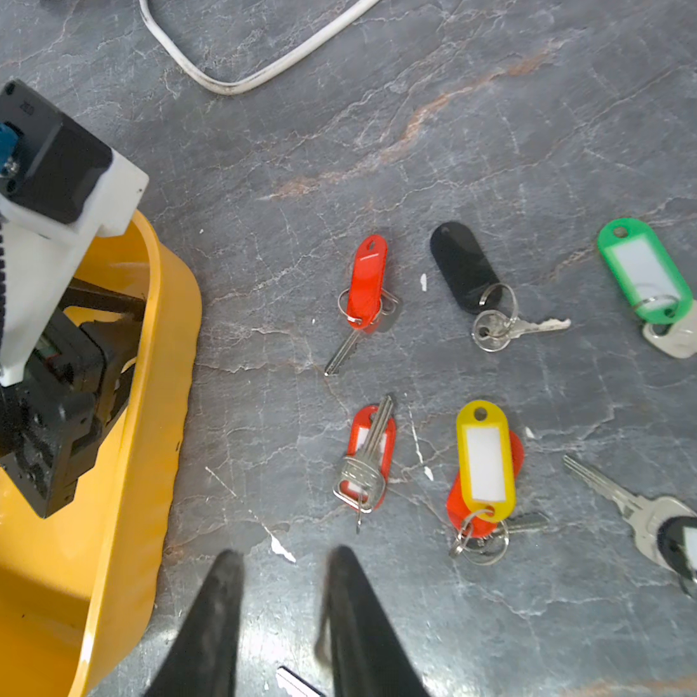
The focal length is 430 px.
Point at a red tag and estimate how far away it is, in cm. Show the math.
Pixel: (362, 309)
Opposite edges: (359, 328), (376, 235)
Size in pixels = sqrt((376 - 359)^2 + (328 - 235)^2) = 95 px
Real size: about 4.8 cm
Distance from the camera = focal length * real size / size in pixels = 430 * 4.8 / 95 = 21.7 cm
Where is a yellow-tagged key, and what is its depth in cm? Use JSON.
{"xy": [485, 449], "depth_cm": 19.4}
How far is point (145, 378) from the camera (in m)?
0.20
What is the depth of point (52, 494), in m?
0.18
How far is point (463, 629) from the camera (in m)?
0.19
